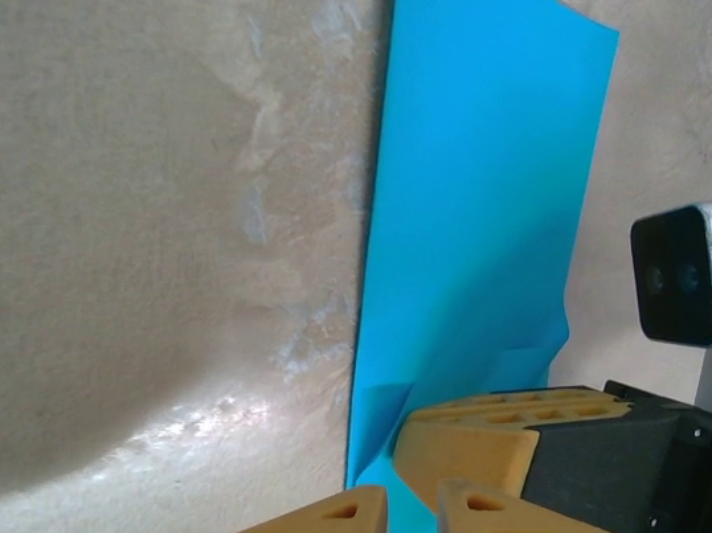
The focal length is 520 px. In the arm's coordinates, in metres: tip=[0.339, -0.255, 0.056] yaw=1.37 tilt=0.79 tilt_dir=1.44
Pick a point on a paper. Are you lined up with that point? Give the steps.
Paper: at (495, 85)
Where the gripper would land, going straight down: (289, 416)
Offset right in the picture ≈ 0.065 m
Offset up in the picture ≈ 0.070 m
Picture right, in the arm's axes = (cos(yaw), sin(yaw)) = (cos(1.37), sin(1.37)) = (0.199, 0.980)
Picture up, in the arm's axes = (-sin(yaw), cos(yaw)) = (-0.980, 0.199)
Move = offset right × picture right + offset up × picture up = 0.065 × (0.199, 0.980) + 0.070 × (-0.980, 0.199) = (-0.056, 0.078) m
Target = tip + move = (0.339, -0.255) + (-0.056, 0.078) = (0.283, -0.177) m
Distance to move = √((-0.056)² + 0.078²) = 0.096 m
Lined up (within 0.02 m)? 0.096 ≥ 0.02, so no
